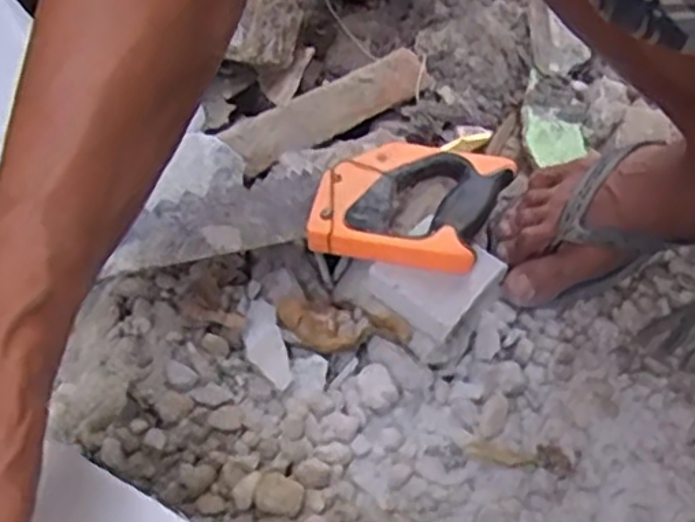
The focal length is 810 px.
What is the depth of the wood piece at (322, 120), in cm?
71.9
